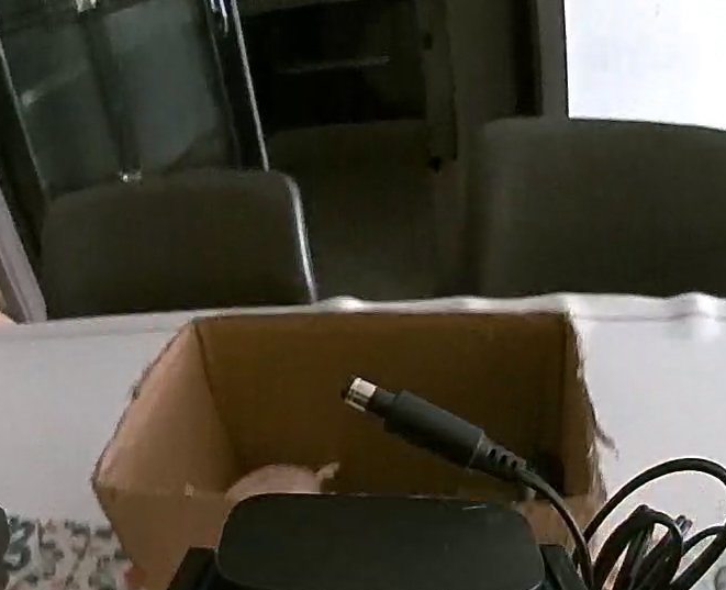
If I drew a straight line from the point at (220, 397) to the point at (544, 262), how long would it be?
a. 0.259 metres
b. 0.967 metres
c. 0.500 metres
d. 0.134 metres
c
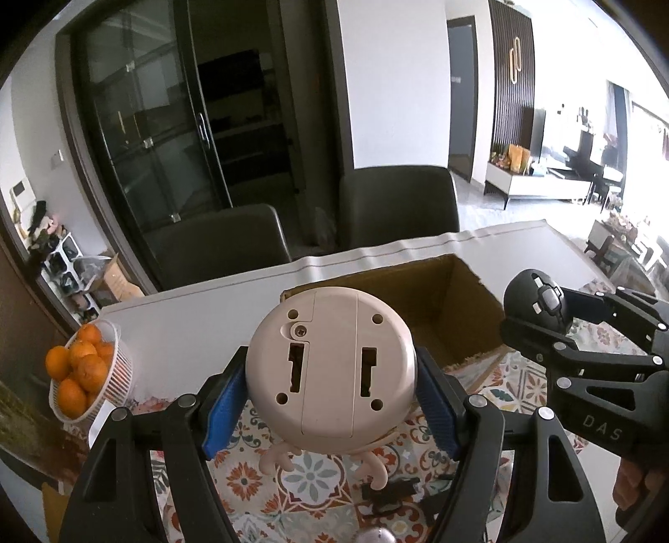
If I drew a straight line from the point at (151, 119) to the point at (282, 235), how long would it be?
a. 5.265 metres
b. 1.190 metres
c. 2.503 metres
b
